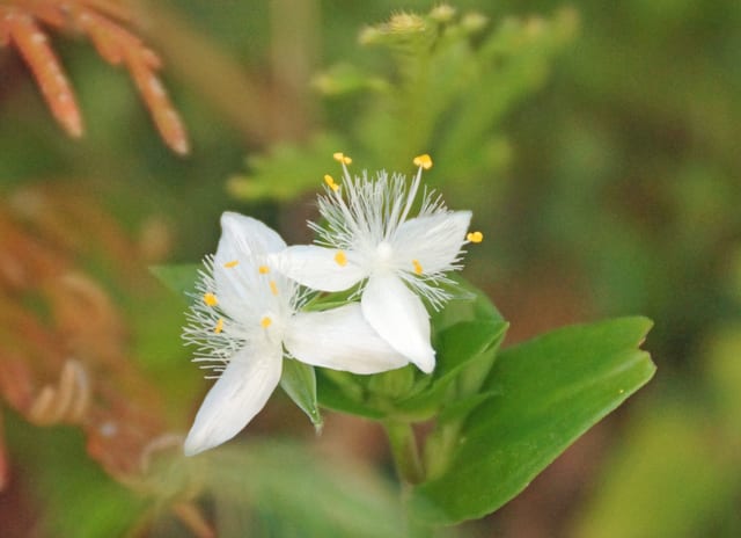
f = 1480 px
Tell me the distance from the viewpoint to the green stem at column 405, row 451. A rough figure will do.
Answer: In this image, the depth of the green stem at column 405, row 451 is roughly 12 centimeters.
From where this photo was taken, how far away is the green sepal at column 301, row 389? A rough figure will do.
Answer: The distance between the lens and the green sepal at column 301, row 389 is 11 centimeters.
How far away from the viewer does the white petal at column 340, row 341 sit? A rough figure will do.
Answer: The white petal at column 340, row 341 is at a depth of 11 centimeters.
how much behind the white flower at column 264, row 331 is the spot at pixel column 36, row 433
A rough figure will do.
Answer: The spot at pixel column 36, row 433 sits deeper in the scene than the white flower at column 264, row 331, by 4 centimeters.
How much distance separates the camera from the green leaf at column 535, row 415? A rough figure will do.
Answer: Relative to the camera, the green leaf at column 535, row 415 sits at a depth of 11 centimeters.
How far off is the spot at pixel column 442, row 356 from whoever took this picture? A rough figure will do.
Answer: From the viewpoint of this photo, the spot at pixel column 442, row 356 is 11 centimeters away.
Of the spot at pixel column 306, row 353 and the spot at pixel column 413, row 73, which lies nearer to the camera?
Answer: Of the spot at pixel column 306, row 353 and the spot at pixel column 413, row 73, the camera is closer to the spot at pixel column 306, row 353.
